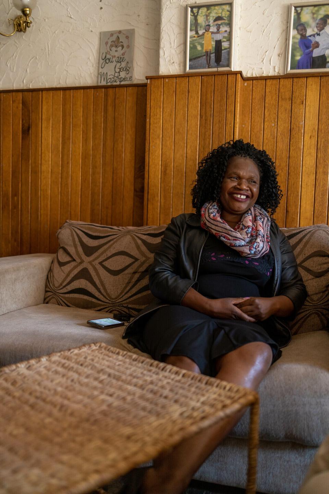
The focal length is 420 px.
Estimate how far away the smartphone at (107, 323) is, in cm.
184.8
